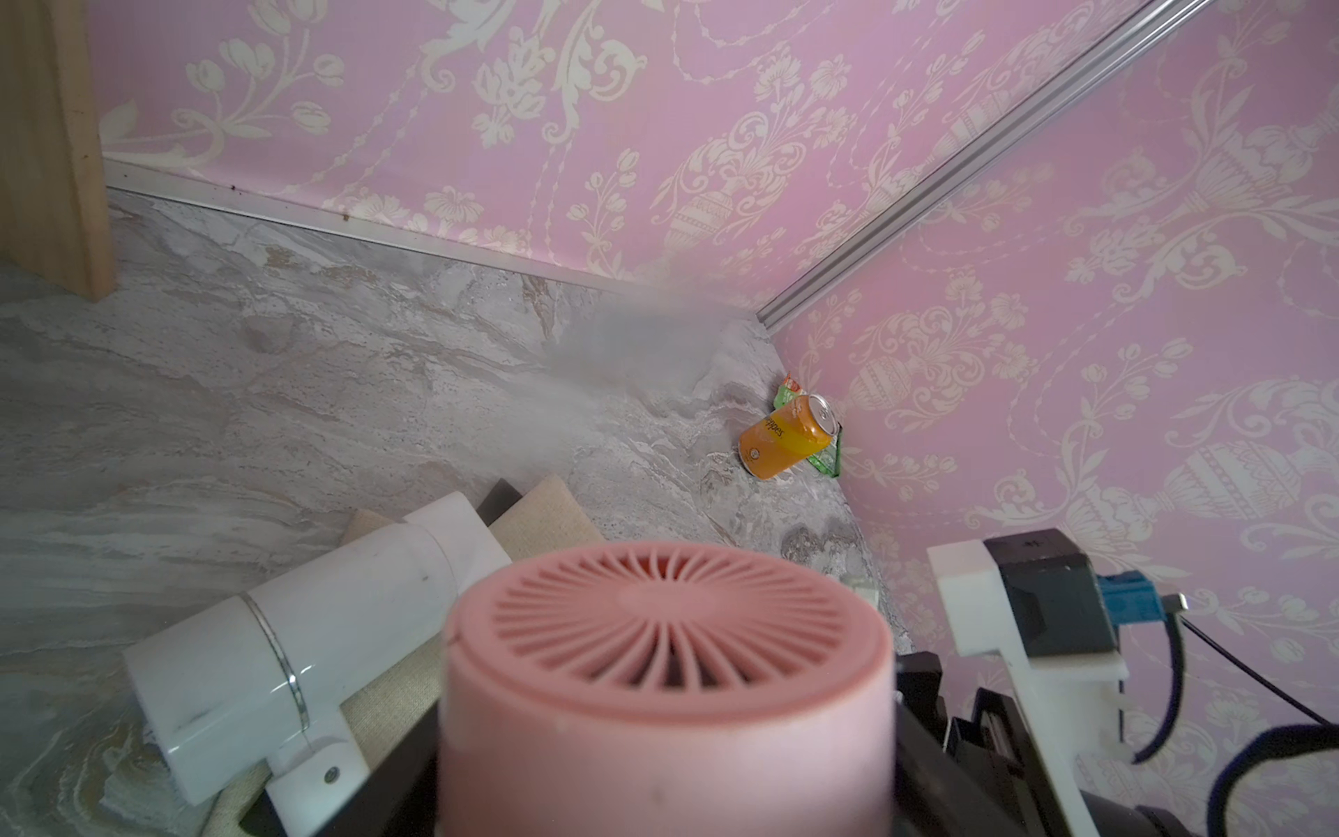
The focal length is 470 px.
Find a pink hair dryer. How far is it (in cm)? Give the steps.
Location: (657, 652)
Opposite edges: (444, 689), (893, 689)
Size in pixels = 893 − 444 = 449 px
Physical size ≈ 6.2 cm
Distance = focal length × physical size ÷ size in pixels = 470 × 6.2 ÷ 449 = 6.5 cm
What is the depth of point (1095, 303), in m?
0.599
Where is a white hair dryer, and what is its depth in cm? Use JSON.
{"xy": [244, 678], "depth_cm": 18.9}
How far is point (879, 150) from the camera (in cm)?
60.3
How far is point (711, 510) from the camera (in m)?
0.526
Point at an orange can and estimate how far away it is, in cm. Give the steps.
Location: (797, 431)
Opposite edges: (742, 460), (831, 411)
Size in pixels = √((831 − 742)² + (460 − 411)²) = 102 px
Physical size ≈ 12.0 cm
Distance = focal length × physical size ÷ size in pixels = 470 × 12.0 ÷ 102 = 55.3 cm
